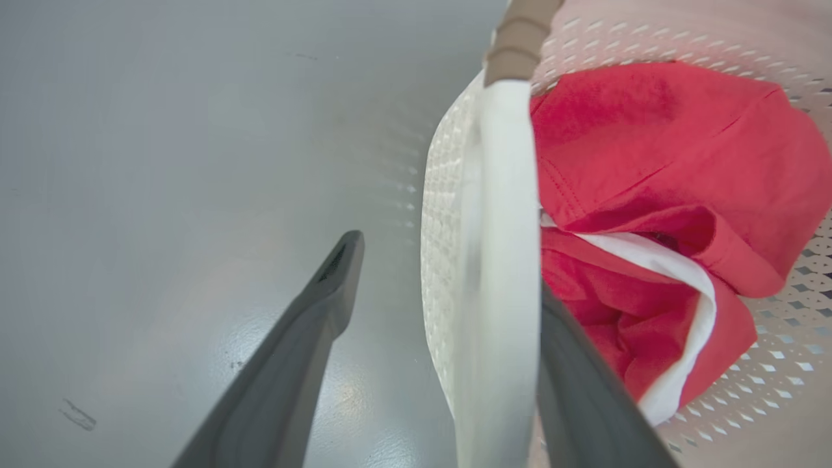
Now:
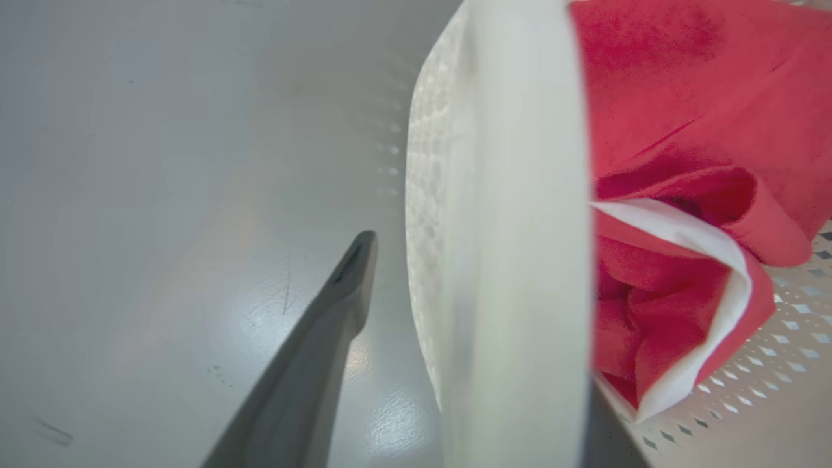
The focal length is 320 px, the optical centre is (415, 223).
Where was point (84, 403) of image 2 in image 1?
[119, 388]
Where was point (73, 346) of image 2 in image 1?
[121, 333]
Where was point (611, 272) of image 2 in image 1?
[601, 297]
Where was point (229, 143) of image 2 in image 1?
[280, 169]
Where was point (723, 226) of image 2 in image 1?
[693, 256]
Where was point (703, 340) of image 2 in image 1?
[680, 355]
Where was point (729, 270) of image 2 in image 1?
[698, 293]
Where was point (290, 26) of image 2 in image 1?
[339, 81]
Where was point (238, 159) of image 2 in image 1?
[286, 183]
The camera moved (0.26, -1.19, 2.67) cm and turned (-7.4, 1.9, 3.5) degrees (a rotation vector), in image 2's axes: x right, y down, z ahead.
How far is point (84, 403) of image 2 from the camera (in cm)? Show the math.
Same point in image 1: (119, 388)
Lens distortion: too large to triangulate
Estimated depth ≈ 16.3 cm
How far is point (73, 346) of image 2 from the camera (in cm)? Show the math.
Same point in image 1: (121, 333)
Lens distortion: too large to triangulate
Estimated depth ≈ 15.7 cm
